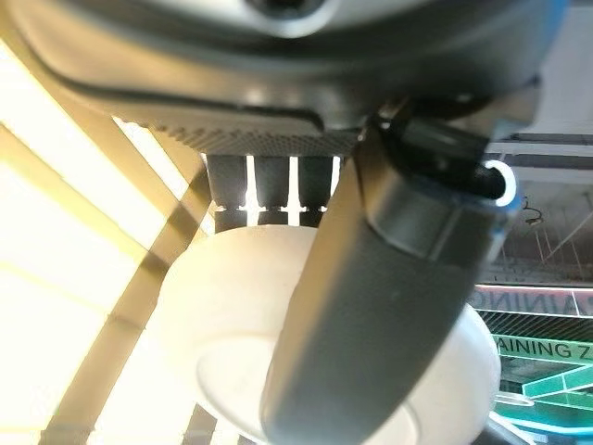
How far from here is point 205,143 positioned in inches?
3.26

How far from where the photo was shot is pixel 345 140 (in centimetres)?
7.0

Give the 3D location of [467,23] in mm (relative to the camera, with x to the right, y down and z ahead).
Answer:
(24, -32, 43)

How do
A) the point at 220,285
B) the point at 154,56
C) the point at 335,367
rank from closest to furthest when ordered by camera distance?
the point at 154,56 < the point at 335,367 < the point at 220,285

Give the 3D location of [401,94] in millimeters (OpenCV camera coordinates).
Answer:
(17, -25, 51)

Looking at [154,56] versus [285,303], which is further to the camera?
[285,303]

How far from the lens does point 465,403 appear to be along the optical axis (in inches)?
4.42

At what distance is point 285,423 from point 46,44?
10.1 cm

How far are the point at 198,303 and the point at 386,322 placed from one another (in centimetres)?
6.9

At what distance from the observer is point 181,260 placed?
0.112 m

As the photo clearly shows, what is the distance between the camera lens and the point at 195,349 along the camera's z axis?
10.7 centimetres

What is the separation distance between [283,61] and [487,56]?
0.033 m

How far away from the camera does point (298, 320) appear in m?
0.071

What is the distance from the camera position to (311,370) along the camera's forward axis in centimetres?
7.1

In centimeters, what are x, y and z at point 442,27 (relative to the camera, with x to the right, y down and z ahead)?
(2.1, -3.2, 4.3)

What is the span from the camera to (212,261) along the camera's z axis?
0.101m

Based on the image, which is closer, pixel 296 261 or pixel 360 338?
pixel 360 338

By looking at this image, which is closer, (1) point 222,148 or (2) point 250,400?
(1) point 222,148

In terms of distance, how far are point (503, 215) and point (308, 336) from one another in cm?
4.8

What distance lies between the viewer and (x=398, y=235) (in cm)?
5.3

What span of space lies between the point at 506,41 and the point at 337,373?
74mm

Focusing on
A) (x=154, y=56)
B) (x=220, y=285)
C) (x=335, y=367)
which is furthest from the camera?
(x=220, y=285)
